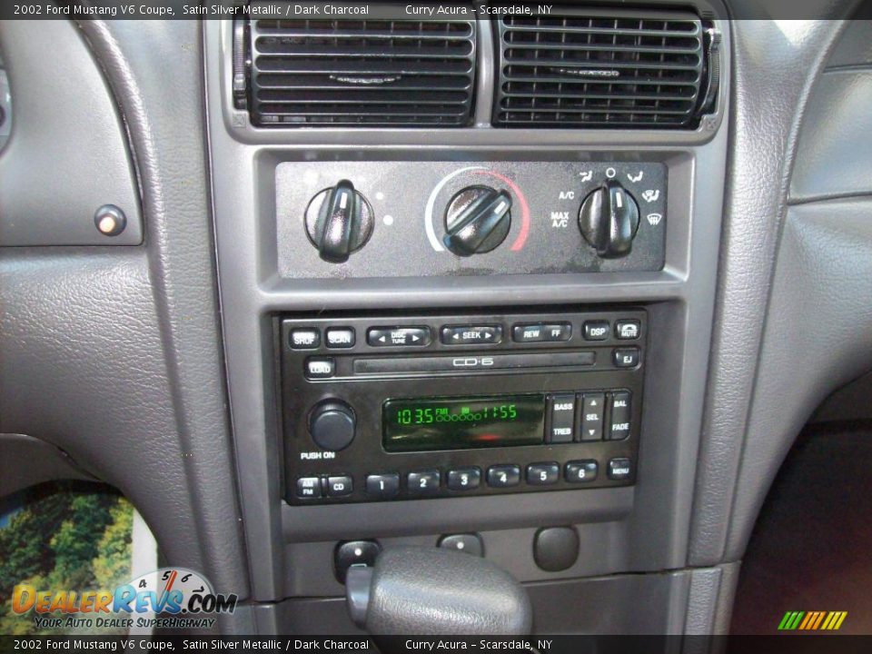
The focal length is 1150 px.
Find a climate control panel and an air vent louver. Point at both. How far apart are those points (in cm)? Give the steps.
Climate control panel: at (469, 218), depth ≈ 57.9 cm
Air vent louver: at (361, 73), depth ≈ 54.1 cm
Gap in the image plane ≈ 8.3 cm
Depth gap = 57.9 - 54.1 = 3.8 cm
Distance = √(gap in the image plane² + depth gap²) = √(8.3² + 3.8²) = 9.1 cm
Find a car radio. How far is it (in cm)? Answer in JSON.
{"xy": [460, 403], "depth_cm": 61.7}
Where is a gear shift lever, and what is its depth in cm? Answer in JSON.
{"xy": [436, 596], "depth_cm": 56.7}
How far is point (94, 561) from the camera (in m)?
0.75
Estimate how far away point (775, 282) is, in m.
0.62
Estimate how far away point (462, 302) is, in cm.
58.8
